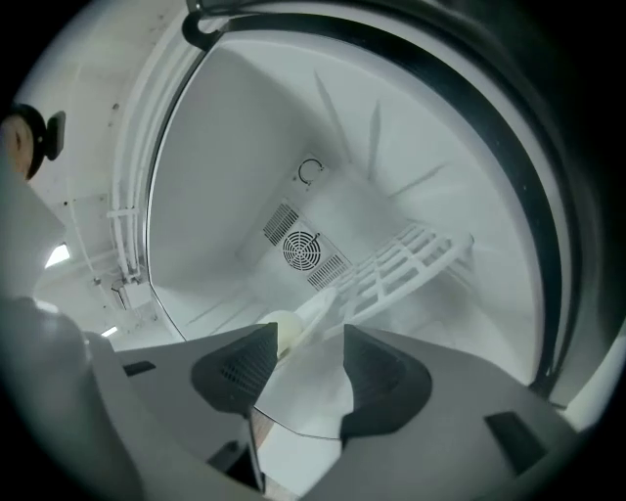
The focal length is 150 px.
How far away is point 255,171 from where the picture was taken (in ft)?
0.689

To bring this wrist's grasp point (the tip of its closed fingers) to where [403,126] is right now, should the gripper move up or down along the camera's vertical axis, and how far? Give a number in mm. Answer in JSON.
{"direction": "up", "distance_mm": 108}

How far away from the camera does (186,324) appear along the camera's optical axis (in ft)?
0.674

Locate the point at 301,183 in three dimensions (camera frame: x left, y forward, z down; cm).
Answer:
(1.3, 25.9, -12.6)

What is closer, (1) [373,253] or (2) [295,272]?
(1) [373,253]

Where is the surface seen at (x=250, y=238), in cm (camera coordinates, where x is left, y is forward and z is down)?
(13.7, 33.7, -3.1)

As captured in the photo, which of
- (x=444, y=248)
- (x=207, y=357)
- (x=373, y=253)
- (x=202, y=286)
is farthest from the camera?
(x=202, y=286)

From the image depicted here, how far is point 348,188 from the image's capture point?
0.764ft

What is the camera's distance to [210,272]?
0.998 feet

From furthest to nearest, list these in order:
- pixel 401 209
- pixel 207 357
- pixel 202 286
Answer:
pixel 202 286
pixel 401 209
pixel 207 357

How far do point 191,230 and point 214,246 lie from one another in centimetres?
8.5

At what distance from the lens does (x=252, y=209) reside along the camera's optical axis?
0.289 metres

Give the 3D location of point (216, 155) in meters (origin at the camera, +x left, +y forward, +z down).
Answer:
(0.109, 0.140, -0.114)

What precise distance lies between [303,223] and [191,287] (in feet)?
0.870

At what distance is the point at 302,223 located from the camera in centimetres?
27.9

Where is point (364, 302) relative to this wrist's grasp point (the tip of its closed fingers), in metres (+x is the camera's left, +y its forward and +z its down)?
(-0.054, 0.011, -0.009)

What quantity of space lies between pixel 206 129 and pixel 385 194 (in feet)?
0.728

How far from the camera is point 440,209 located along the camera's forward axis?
0.077 meters

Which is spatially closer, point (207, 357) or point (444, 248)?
point (207, 357)

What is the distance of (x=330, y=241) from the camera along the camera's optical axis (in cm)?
26.9

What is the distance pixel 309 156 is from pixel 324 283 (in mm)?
246

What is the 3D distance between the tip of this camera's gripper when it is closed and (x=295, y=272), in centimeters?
21.0

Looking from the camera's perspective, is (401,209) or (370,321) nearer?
(401,209)

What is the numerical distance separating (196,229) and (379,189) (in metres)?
0.287

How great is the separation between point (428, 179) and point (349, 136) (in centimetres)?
7.9

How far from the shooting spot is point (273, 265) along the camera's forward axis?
33.4 cm

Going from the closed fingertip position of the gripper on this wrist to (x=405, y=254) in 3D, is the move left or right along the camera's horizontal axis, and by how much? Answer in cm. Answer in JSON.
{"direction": "right", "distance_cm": 9.6}
